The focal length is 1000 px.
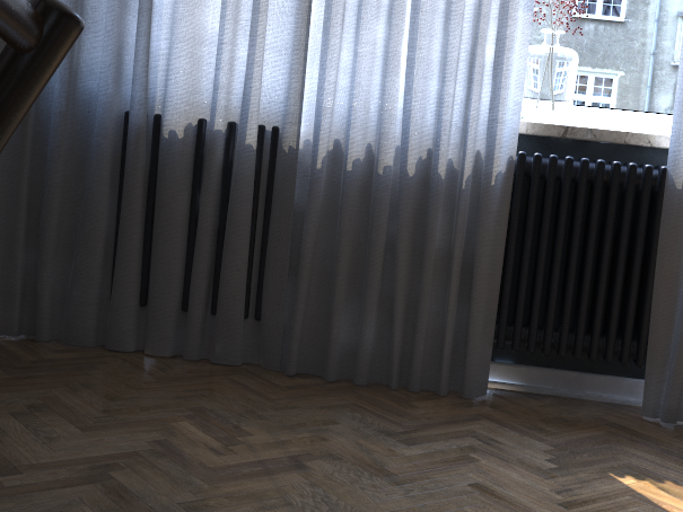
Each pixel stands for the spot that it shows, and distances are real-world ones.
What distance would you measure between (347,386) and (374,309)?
0.24 metres

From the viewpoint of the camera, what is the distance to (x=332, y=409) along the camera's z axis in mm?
2724

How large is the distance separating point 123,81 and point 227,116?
1.12ft

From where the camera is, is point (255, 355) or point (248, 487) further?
point (255, 355)

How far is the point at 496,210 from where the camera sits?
9.50 ft

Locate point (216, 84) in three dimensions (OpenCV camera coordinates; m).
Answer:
(-0.37, -0.52, 3.01)

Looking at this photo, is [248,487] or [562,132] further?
[562,132]

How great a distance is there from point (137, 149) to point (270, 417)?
975 millimetres

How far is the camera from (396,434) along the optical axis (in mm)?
2552

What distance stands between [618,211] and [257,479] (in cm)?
147

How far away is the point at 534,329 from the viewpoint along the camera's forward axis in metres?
2.96

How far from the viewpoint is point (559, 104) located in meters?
3.01

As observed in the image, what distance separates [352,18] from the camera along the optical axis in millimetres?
2931

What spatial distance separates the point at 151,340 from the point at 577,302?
4.29ft

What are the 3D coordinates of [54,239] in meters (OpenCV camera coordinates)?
(-0.88, -0.05, 3.15)

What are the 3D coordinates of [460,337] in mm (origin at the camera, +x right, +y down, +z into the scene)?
(357, 246, 3002)

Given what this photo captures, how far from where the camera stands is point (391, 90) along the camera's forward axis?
9.47ft

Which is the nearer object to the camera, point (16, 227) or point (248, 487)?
point (248, 487)

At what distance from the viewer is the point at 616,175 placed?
287cm

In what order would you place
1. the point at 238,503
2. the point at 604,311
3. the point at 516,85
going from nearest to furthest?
the point at 238,503, the point at 516,85, the point at 604,311

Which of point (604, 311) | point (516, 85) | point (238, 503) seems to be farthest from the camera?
point (604, 311)

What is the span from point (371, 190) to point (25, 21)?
2470 mm

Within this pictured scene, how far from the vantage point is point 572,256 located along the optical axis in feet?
9.58
